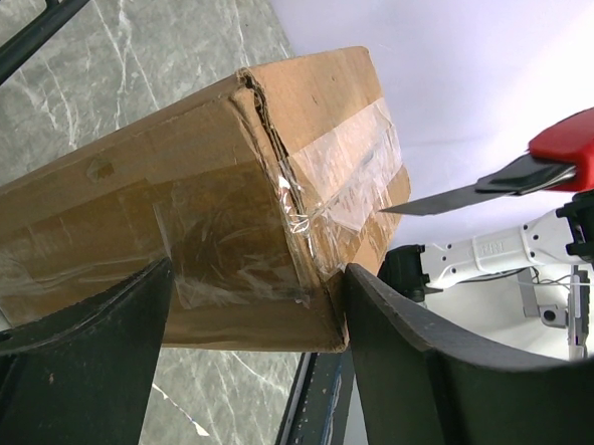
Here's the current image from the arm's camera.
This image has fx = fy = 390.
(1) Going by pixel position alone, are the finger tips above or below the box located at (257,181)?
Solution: below
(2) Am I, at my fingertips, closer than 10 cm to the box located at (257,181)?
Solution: yes
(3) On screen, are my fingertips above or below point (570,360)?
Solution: above
